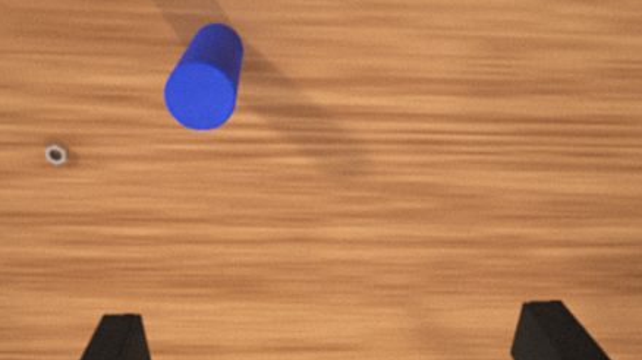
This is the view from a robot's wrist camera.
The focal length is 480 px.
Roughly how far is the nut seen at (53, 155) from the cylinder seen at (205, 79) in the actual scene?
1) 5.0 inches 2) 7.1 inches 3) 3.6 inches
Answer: 1
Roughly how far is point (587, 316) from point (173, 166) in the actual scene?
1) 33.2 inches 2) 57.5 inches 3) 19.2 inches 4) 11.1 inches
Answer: 4
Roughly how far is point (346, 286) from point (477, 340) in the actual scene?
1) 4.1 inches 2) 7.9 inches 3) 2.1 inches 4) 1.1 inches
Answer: 1
